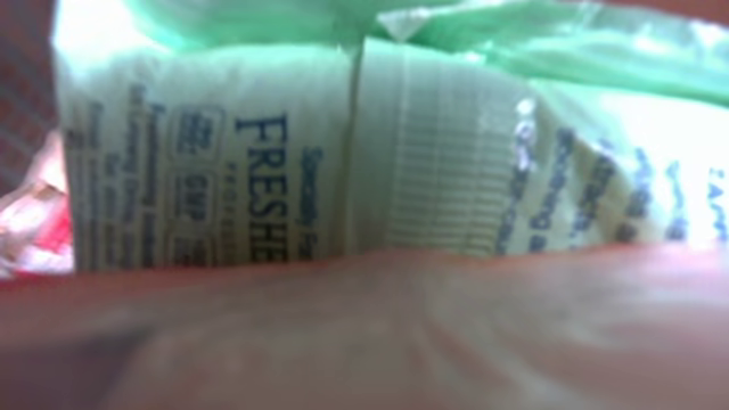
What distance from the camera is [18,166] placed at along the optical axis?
0.422 meters

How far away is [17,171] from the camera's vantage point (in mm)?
422

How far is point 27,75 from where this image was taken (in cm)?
40.8

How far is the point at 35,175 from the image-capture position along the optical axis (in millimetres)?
435

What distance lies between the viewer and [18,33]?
1.269ft

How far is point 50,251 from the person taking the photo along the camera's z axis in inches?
15.50

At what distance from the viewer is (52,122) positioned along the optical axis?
45.5 cm
